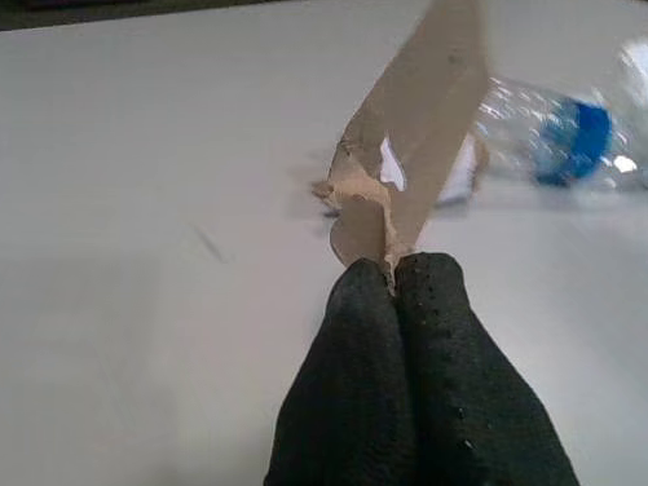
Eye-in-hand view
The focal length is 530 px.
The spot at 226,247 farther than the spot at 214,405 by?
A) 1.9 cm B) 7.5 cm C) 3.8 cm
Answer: B) 7.5 cm
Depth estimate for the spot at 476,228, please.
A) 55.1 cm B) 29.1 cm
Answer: B) 29.1 cm
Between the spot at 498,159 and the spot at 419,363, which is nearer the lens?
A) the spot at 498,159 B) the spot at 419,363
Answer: B) the spot at 419,363
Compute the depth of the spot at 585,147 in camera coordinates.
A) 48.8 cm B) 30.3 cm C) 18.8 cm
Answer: B) 30.3 cm
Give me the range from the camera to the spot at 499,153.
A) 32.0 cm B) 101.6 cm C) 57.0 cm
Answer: A) 32.0 cm
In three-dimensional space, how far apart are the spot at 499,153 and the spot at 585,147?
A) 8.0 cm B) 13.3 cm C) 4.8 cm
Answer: C) 4.8 cm
